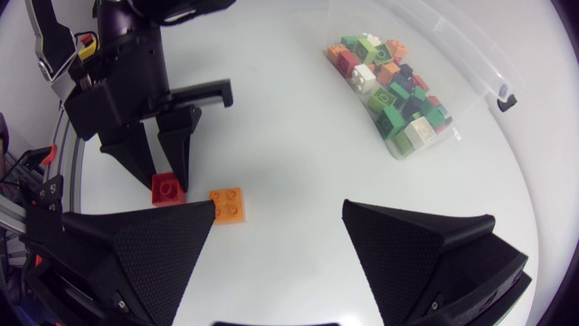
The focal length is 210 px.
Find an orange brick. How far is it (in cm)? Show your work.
Pixel: (227, 205)
Edges: (224, 188), (228, 222)
Apparent size = √((228 - 224)² + (222 - 188)²) = 34 px
Actual size ≈ 3.2 cm
Depth = focal length · actual size / apparent size = 210 · 3.2 / 34 = 19.8 cm
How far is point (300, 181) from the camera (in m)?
0.220
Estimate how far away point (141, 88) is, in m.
0.123
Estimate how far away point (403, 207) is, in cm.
20.8
